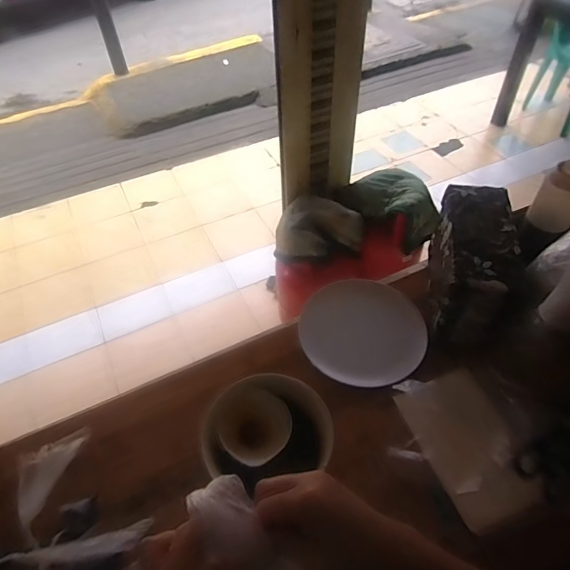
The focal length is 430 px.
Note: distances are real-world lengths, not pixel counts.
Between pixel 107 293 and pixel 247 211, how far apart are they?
31.25 inches

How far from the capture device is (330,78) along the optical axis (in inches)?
48.71

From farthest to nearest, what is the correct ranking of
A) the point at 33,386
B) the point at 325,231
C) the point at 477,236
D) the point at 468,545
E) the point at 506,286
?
the point at 33,386, the point at 325,231, the point at 477,236, the point at 506,286, the point at 468,545

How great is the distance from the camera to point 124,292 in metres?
1.949

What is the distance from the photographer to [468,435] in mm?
634

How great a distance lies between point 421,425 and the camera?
0.651 m

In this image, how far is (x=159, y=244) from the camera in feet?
6.974

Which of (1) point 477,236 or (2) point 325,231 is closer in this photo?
(1) point 477,236

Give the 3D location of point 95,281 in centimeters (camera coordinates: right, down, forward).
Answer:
(-86.7, -1.7, 197.2)

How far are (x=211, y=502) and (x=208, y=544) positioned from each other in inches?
1.19

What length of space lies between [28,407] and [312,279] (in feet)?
3.866

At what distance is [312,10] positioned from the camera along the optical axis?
108.5 cm

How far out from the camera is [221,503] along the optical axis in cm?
33.1

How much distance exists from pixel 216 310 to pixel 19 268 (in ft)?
3.298

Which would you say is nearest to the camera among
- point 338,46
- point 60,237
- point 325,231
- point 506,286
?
point 506,286

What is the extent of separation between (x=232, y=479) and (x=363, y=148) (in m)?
2.436

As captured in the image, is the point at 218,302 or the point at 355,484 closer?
the point at 355,484

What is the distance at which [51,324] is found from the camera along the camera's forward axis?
1804mm

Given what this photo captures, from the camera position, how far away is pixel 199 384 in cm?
73.4

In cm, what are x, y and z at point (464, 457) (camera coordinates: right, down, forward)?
(25.6, 24.5, 61.2)

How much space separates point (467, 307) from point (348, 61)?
2.908 feet

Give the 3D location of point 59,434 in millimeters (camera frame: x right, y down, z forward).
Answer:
(-349, 231, 667)

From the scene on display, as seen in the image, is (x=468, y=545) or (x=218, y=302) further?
(x=218, y=302)
